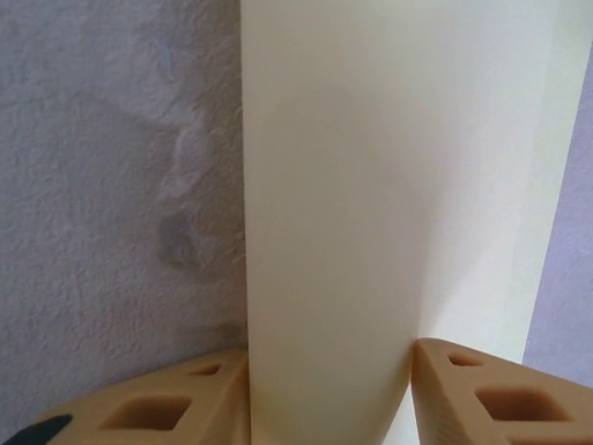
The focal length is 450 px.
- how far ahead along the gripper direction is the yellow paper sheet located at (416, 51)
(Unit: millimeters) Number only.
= 12
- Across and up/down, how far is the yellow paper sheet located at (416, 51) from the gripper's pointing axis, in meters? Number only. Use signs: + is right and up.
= (0.015, 0.060)
